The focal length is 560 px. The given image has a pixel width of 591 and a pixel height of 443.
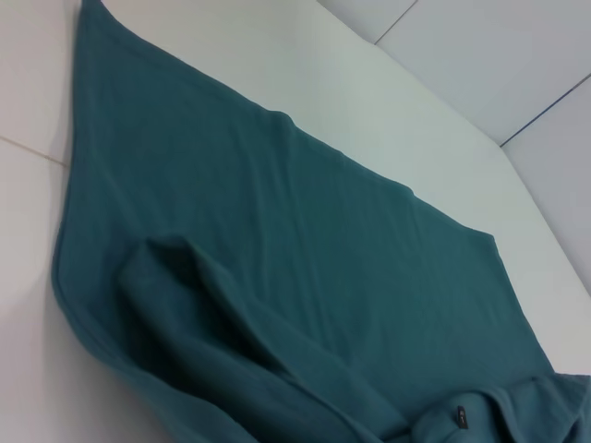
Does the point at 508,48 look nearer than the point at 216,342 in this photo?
No

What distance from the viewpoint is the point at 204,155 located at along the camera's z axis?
15.31 inches

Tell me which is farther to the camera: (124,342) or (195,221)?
(195,221)

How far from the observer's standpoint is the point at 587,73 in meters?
1.03

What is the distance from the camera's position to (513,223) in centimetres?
85.5

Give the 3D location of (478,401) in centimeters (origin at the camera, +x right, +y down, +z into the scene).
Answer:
(13.5, 12.6, 40.5)

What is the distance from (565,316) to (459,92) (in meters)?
0.46

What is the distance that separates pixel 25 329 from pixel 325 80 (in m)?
0.50

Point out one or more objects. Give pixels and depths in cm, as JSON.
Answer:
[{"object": "shirt", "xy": [278, 232], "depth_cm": 39.4}]

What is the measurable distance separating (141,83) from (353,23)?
59.1cm

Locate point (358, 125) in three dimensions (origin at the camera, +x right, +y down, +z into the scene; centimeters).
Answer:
(7.9, -11.5, 64.5)

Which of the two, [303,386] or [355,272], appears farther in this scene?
[355,272]

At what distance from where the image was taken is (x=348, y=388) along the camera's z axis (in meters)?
0.33

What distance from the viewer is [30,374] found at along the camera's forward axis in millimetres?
218

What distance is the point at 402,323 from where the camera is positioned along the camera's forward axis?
1.422 ft

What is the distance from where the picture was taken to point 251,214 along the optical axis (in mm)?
385

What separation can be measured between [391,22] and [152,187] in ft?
2.29

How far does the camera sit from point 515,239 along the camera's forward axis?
0.81 meters
